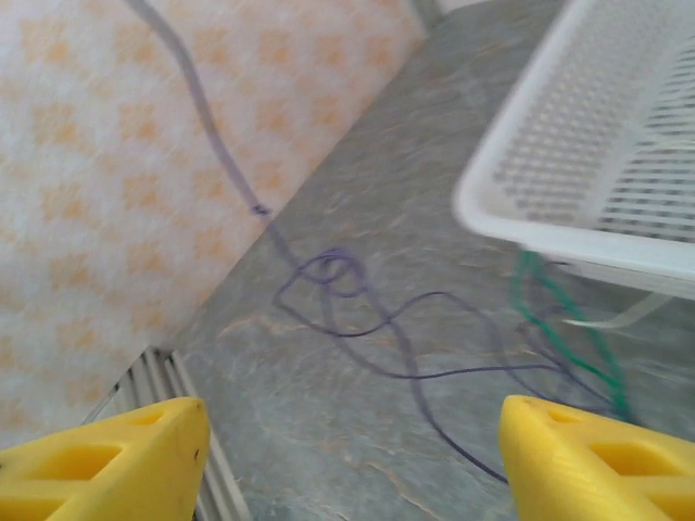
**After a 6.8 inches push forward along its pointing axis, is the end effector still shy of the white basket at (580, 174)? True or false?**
True.

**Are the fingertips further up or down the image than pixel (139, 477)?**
Up.

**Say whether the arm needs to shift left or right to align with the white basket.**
right

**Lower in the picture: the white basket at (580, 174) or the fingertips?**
The fingertips.

